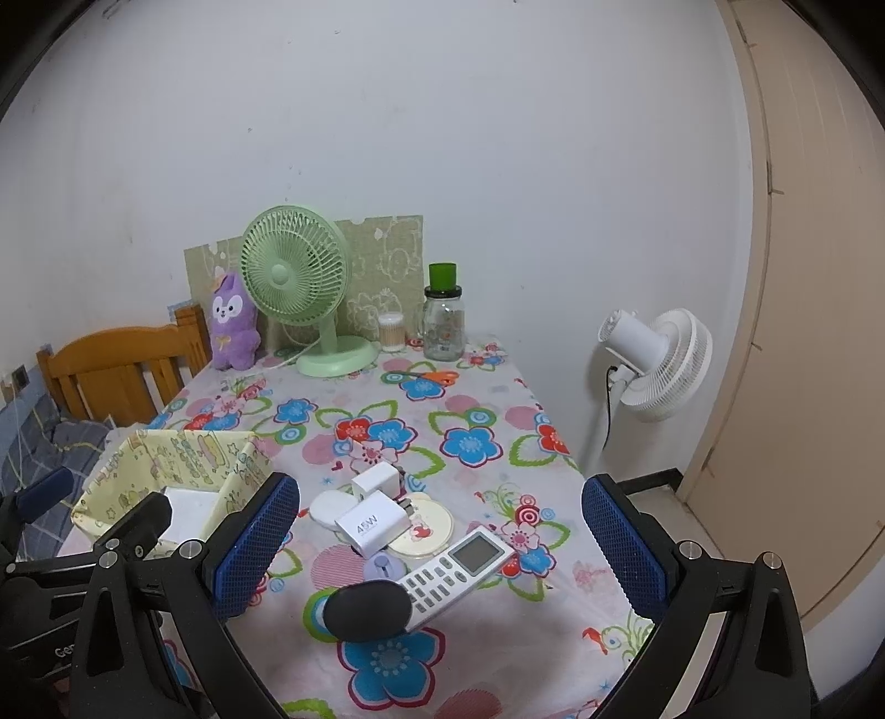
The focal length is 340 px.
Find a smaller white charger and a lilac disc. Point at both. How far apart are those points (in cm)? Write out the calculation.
Smaller white charger: pixel (376, 480), depth ~ 33.4 cm
Lilac disc: pixel (382, 567), depth ~ 26.8 cm
Gap in the image plane ~ 6.6 cm
Depth gap = 33.4 - 26.8 = 6.6 cm
Straight-line distance = sqrt(gap in the image plane**2 + depth gap**2) = sqrt(6.6**2 + 6.6**2) = 9.3 cm
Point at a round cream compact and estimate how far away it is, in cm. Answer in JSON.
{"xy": [426, 531], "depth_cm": 30.8}
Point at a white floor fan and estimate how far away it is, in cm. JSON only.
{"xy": [659, 360], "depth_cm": 64.9}
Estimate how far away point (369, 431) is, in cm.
46.9
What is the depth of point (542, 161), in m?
0.628
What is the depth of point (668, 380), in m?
0.599
